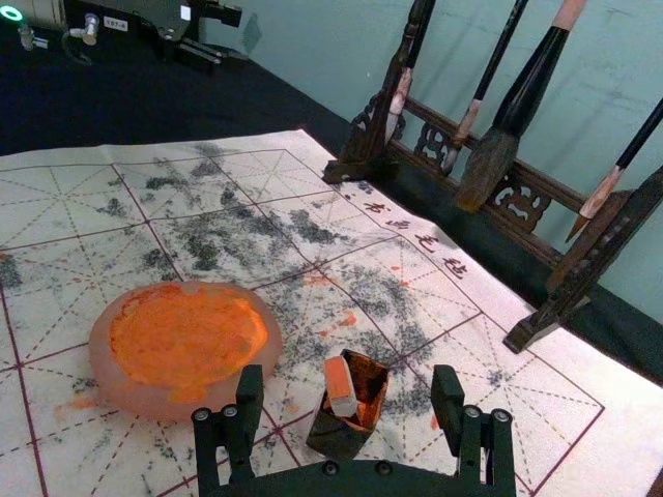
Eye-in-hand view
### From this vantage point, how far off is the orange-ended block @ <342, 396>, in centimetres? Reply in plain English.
Relative to the camera, the orange-ended block @ <342, 396> sits at a depth of 16.8 centimetres.

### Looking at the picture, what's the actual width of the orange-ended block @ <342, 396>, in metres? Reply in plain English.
The orange-ended block @ <342, 396> has a width of 0.011 metres.

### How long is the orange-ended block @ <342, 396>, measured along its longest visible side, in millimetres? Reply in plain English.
The length of the orange-ended block @ <342, 396> is about 26 millimetres.

